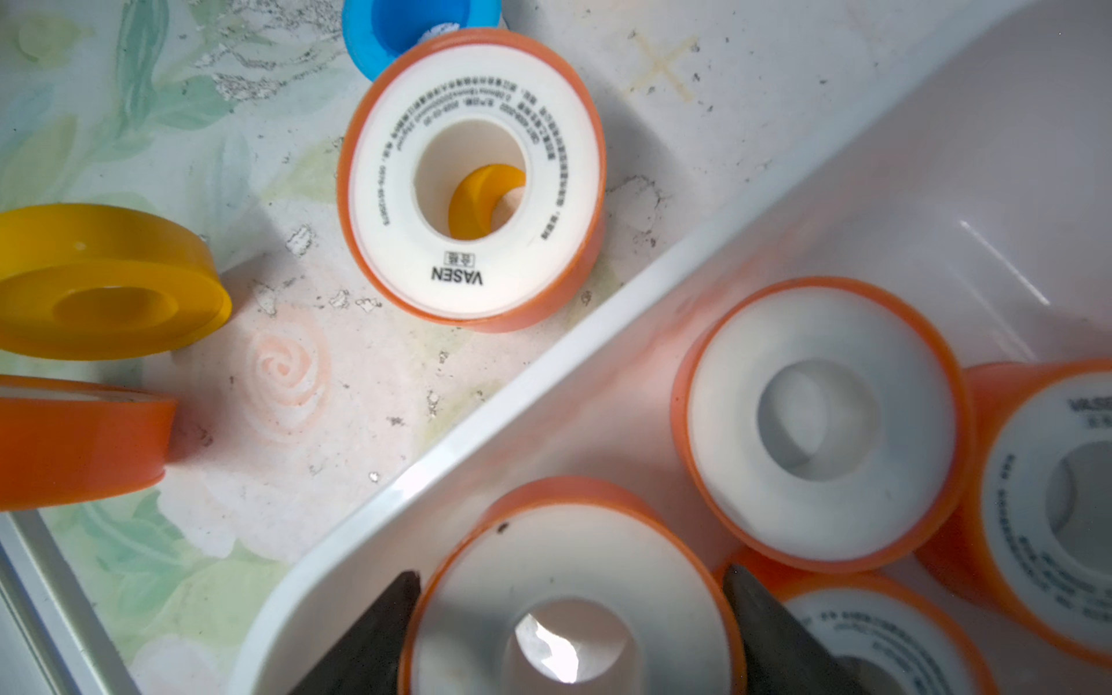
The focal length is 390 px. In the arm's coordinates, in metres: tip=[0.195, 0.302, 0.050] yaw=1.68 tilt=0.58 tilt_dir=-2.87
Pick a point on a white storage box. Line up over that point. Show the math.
White storage box: pixel (482, 444)
Spot straight below the gripper: (575, 532)
Offset right in the picture ≈ -0.015 m
Offset up in the picture ≈ 0.033 m
Picture right, in the arm's axes = (cos(yaw), sin(yaw)) = (cos(1.68), sin(1.68)) = (-0.109, 0.994)
Picture up, in the arm's axes = (-sin(yaw), cos(yaw)) = (-0.994, -0.109)
Move = offset right × picture right + offset up × picture up = -0.015 × (-0.109, 0.994) + 0.033 × (-0.994, -0.109) = (-0.031, -0.019) m
Goal = tip + move = (0.195, 0.302) + (-0.031, -0.019) = (0.164, 0.283) m
Distance to move = √((-0.031)² + (-0.019)²) = 0.036 m
Already lined up (within 0.02 m)? 0.036 ≥ 0.02, so no
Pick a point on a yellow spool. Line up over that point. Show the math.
Yellow spool: pixel (102, 282)
Spot straight below the gripper: (575, 532)
Offset right in the picture ≈ -0.137 m
Offset up in the picture ≈ 0.073 m
Picture right, in the arm's axes = (cos(yaw), sin(yaw)) = (cos(1.68), sin(1.68)) = (-0.109, 0.994)
Picture up, in the arm's axes = (-sin(yaw), cos(yaw)) = (-0.994, -0.109)
Move = offset right × picture right + offset up × picture up = -0.137 × (-0.109, 0.994) + 0.073 × (-0.994, -0.109) = (-0.058, -0.144) m
Goal = tip + move = (0.195, 0.302) + (-0.058, -0.144) = (0.137, 0.158) m
Distance to move = √((-0.058)² + (-0.144)²) = 0.155 m
Already lined up (within 0.02 m)? 0.155 ≥ 0.02, so no
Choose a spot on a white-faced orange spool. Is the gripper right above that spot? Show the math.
White-faced orange spool: pixel (473, 180)
Spot straight below the gripper: (575, 532)
Offset right in the picture ≈ -0.032 m
Offset up in the picture ≈ 0.108 m
Picture right, in the arm's axes = (cos(yaw), sin(yaw)) = (cos(1.68), sin(1.68)) = (-0.109, 0.994)
Picture up, in the arm's axes = (-sin(yaw), cos(yaw)) = (-0.994, -0.109)
Move = offset right × picture right + offset up × picture up = -0.032 × (-0.109, 0.994) + 0.108 × (-0.994, -0.109) = (-0.104, -0.044) m
Goal = tip + move = (0.195, 0.302) + (-0.104, -0.044) = (0.091, 0.258) m
Distance to move = √((-0.104)² + (-0.044)²) = 0.113 m
Lined up (within 0.02 m)? 0.113 ≥ 0.02, so no
